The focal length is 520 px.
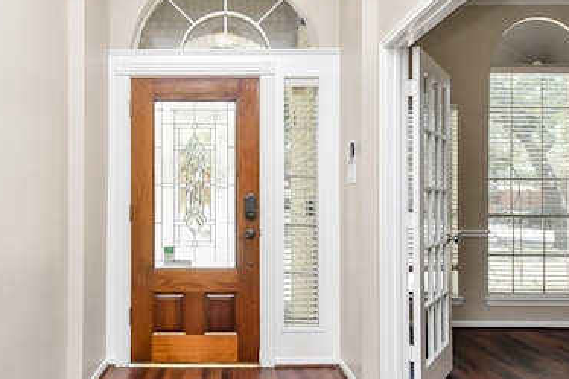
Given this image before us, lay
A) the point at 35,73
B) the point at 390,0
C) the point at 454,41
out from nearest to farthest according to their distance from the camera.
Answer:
1. the point at 35,73
2. the point at 390,0
3. the point at 454,41

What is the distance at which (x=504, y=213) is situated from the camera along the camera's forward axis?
487 centimetres

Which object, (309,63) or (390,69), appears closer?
(390,69)

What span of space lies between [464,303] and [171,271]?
2.71 m

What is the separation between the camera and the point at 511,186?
488cm

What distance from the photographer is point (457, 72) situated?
4.74m

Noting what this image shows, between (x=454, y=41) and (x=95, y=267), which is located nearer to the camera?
(x=95, y=267)

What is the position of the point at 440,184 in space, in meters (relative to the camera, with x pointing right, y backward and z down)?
(0.95, -3.31, -0.03)

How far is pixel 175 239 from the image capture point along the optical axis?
3.58 meters

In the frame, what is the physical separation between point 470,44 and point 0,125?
4.04m

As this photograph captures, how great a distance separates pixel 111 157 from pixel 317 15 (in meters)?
1.75

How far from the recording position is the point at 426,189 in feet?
10.0

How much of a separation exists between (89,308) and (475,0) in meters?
4.05

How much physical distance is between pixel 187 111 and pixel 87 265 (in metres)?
1.27

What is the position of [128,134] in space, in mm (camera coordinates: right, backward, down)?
(-1088, -3500, -381)

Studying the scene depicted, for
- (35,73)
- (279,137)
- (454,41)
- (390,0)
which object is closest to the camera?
(35,73)

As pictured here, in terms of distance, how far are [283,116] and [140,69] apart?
1.05 metres

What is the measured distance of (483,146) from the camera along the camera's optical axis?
189 inches

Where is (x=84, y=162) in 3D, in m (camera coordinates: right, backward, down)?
(-1.16, -2.90, -0.16)

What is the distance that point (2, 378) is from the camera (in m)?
2.00

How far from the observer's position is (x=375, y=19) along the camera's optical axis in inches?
120

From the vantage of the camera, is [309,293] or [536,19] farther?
[536,19]

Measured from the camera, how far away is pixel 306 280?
145 inches
